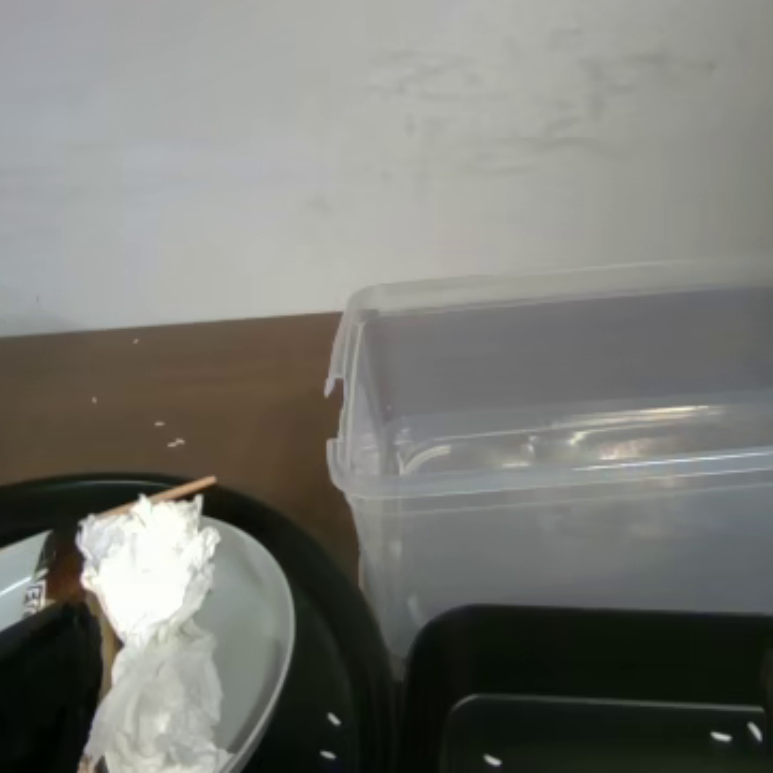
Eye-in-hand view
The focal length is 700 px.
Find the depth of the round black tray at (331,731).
about 10.5 in
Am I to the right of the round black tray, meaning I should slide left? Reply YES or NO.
YES
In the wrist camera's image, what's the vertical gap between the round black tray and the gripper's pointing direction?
down 6.3 in
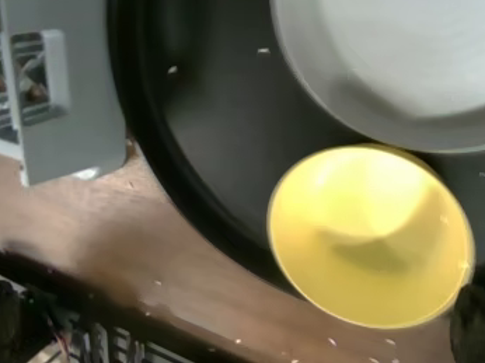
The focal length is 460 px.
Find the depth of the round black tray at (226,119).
about 13.8 in
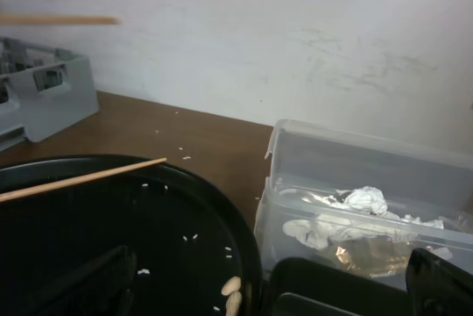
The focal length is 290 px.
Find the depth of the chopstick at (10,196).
about 12.4 in
